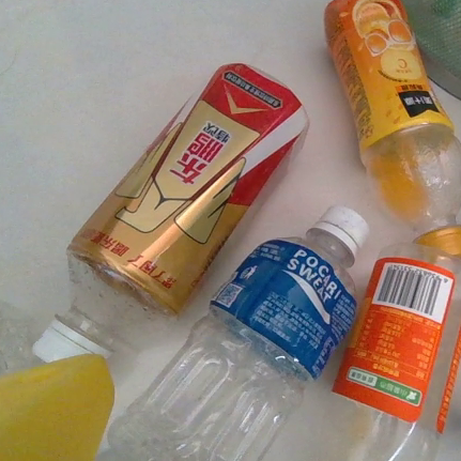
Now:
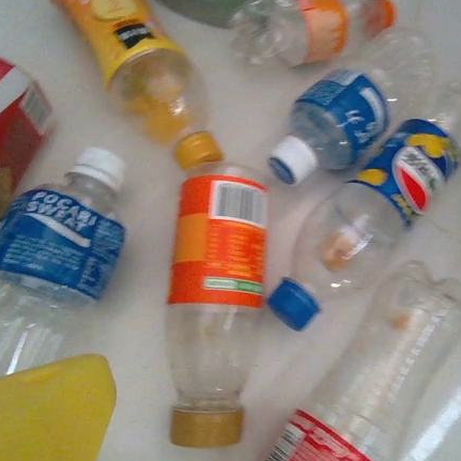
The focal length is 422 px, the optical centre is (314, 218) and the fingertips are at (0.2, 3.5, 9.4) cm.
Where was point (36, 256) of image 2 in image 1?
[287, 323]
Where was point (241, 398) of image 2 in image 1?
out of view
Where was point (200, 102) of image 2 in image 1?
[460, 189]
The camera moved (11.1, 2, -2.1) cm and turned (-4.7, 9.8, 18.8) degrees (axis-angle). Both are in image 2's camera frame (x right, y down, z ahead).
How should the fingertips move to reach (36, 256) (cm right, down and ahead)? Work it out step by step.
In image 1: (287, 323)
Lens distortion: small
Corrected for the turn = (287, 323) rotated by (4.7, -9.8, -18.8) degrees = (246, 304)
Shift in x = 246 - 36 = 210 px
Pixels from centre = 246 - 314 = -68 px
Depth = (focal length · move right - pixels from centre · move ahead) / shift = (422 · 11.1 - (-68) · (-2.1)) / 210 = (4684.2 - 142.8) / 210 = 4541.4 / 210 = 21.6 cm
Right of the camera ≈ -14.4 cm
Down from the camera ≈ 1.9 cm
Offset = (right, down, depth) - fingertips = (-14.4, 1.9, 21.6) - (0.2, 3.5, 9.4) = (-14.6, -1.6, 12.2) cm
If I closed now, would that point be between the fingertips? no
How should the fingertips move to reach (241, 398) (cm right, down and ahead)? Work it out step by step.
In image 1: out of view, so can't triangulate
Depth ≈ 26.2 cm
Right of the camera = (x - centre x) · depth / focal length = (241 - 314) · 26.2 / 422 = -4.5 cm
Down from the camera = (y - centre y) · depth / focal length = (398 - 218) · 26.2 / 422 = 11.2 cm
Offset = (right, down, depth) - fingertips = (-4.5, 11.2, 26.2) - (0.2, 3.5, 9.4) = (-4.7, 7.7, 16.8) cm
If I closed now, would that point be between the fingertips? no
